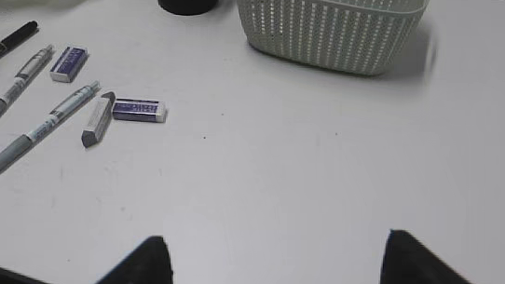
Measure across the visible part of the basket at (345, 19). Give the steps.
Actual span: about 18.6 cm
Edges: (241, 21), (417, 21)
Span in the image = 417 - 241 = 176 px
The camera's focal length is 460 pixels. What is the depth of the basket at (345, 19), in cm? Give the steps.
Depth = focal length * actual span / span in the image = 460 * 18.6 / 176 = 48.6 cm
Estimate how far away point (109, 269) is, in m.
0.357
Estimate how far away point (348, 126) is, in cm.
46.4
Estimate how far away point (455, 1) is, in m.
0.619
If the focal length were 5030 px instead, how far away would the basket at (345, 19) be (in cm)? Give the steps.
Depth = focal length * actual span / span in the image = 5030 * 18.6 / 176 = 531.6 cm
